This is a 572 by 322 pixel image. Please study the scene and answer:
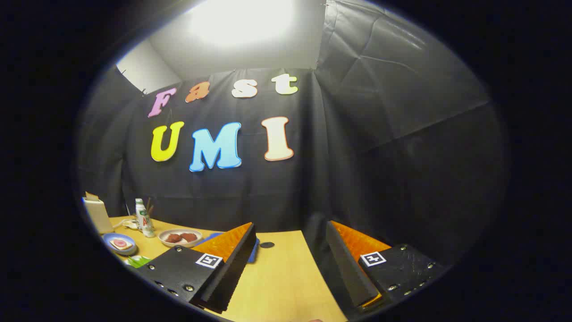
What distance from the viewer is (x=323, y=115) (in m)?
0.804

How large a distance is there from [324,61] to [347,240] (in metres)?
1.117

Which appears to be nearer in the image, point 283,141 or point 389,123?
point 389,123

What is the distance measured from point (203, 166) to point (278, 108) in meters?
0.601

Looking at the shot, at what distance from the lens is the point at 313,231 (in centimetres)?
67.1

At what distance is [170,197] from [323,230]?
3.079 feet

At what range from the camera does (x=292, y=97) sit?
2.842ft

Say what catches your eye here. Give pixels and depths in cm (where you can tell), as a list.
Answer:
- blue plate (117, 250)
- black wall (402, 156): 34.2 cm
- greens (139, 260)
- white plate (178, 241)
- bright light (241, 22)
- small white bottle (144, 218)

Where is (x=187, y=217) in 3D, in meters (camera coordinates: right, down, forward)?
(-0.606, 0.370, 0.629)

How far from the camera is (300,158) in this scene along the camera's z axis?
0.777 m

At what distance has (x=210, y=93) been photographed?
2.752 ft

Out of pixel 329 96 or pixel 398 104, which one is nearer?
pixel 398 104

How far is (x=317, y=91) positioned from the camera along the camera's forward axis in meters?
0.845

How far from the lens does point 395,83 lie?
0.301m

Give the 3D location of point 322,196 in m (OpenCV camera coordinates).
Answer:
(0.165, 0.194, 0.710)

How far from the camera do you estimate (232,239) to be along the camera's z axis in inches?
3.97

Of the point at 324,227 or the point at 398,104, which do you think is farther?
the point at 324,227

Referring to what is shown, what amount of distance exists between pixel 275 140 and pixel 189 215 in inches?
28.74
